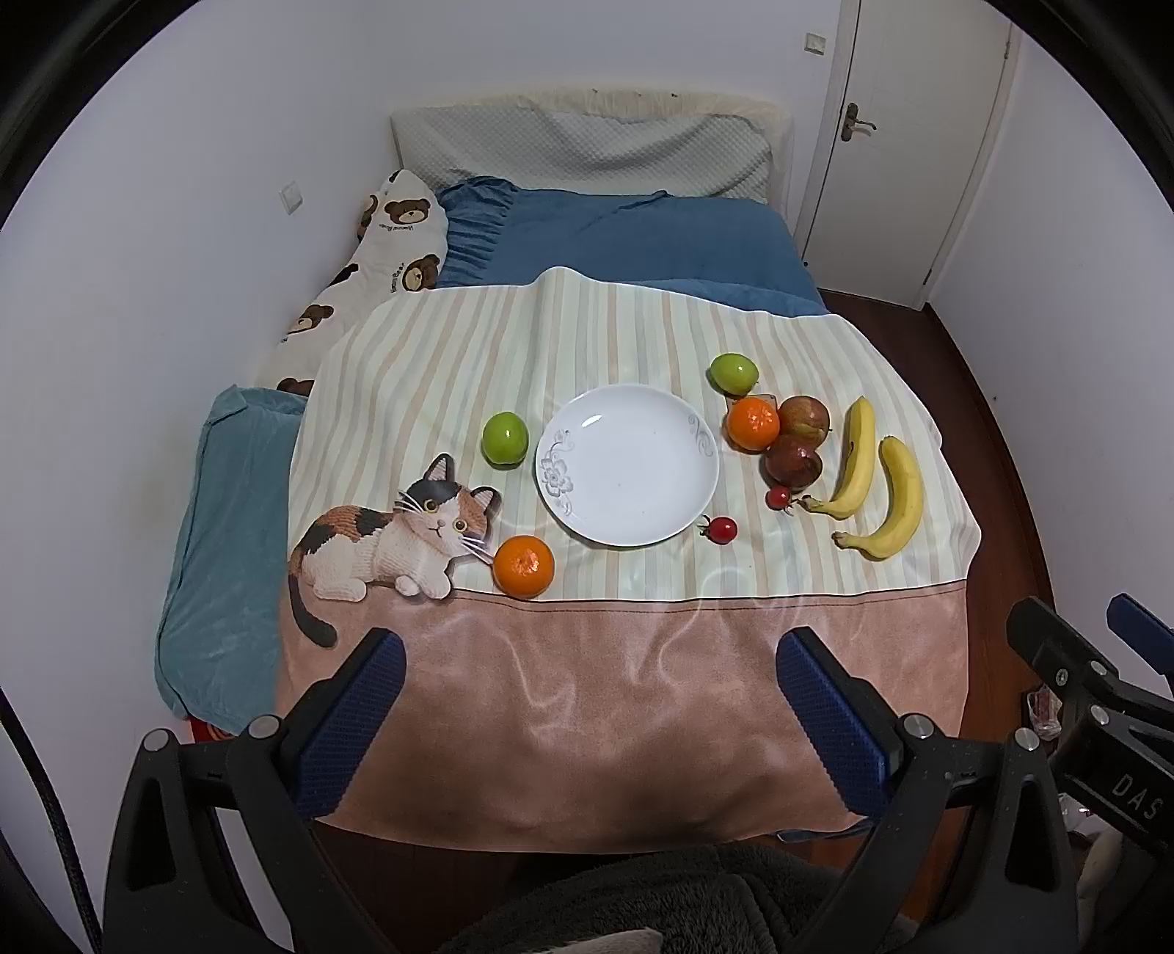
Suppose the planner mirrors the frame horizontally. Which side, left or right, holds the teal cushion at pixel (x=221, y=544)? Right
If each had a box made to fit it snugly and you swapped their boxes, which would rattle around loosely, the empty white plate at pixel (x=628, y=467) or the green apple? The green apple
